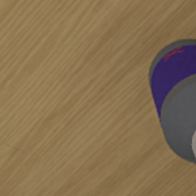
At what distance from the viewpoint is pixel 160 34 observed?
0.323 meters

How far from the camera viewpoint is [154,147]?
0.358 m

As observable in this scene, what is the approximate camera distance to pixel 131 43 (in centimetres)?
32.5

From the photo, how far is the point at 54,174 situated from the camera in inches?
14.48
